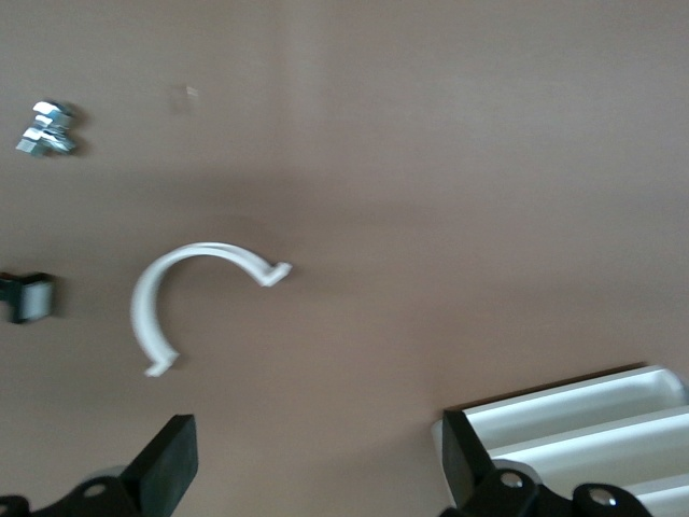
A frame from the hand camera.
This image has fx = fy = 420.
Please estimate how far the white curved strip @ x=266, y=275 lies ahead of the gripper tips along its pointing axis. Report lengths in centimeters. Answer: About 27.5 centimeters along the axis.
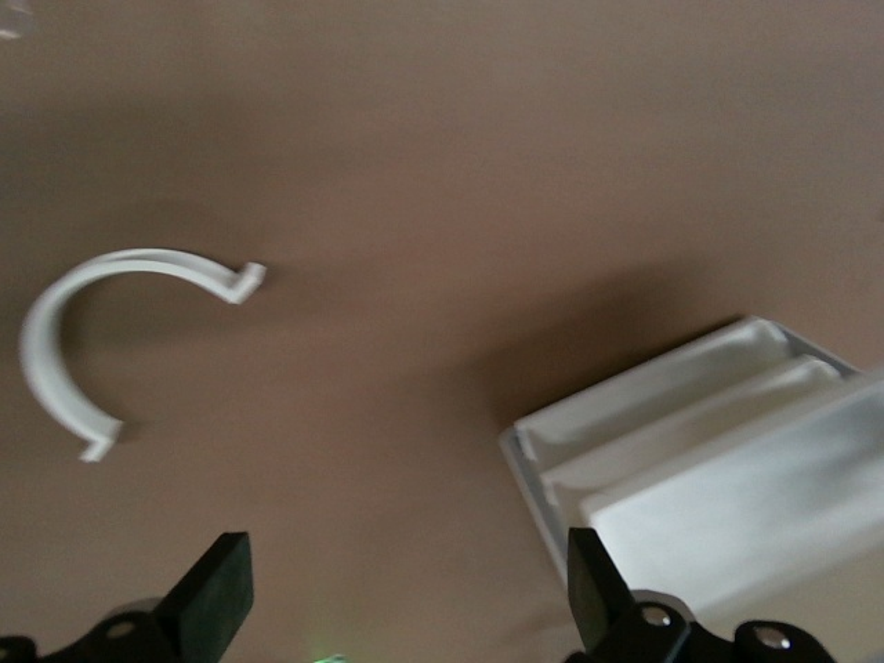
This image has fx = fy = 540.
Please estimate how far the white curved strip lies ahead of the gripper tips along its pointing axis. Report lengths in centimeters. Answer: About 21.0 centimeters along the axis.
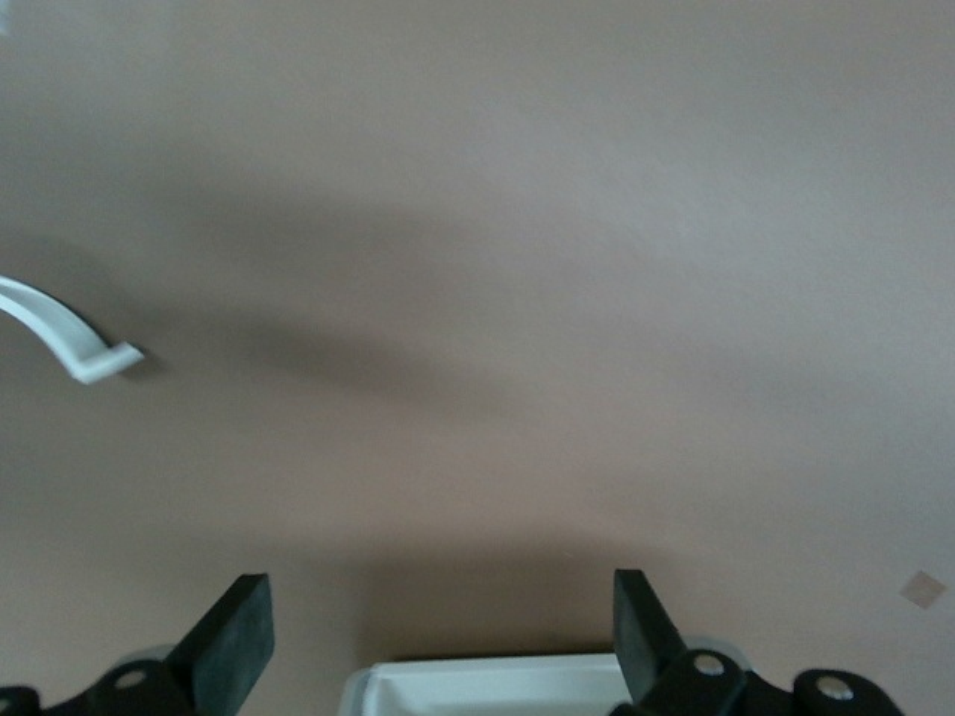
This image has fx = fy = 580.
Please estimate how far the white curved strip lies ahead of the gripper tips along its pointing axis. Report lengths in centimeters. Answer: About 16.9 centimeters along the axis.
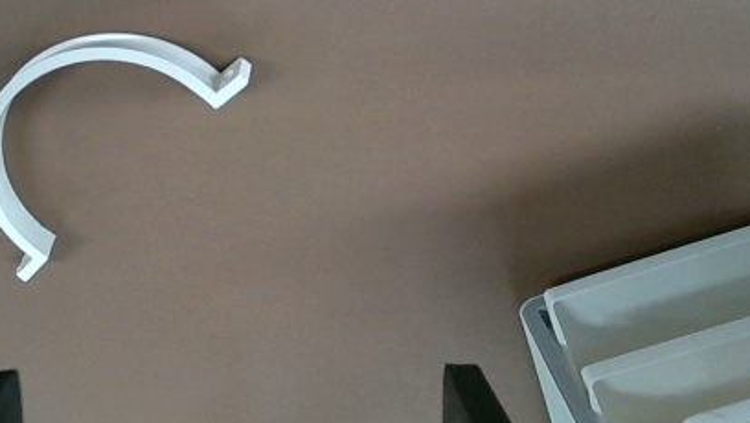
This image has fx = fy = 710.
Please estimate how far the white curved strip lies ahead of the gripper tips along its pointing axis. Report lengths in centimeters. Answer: About 23.3 centimeters along the axis.
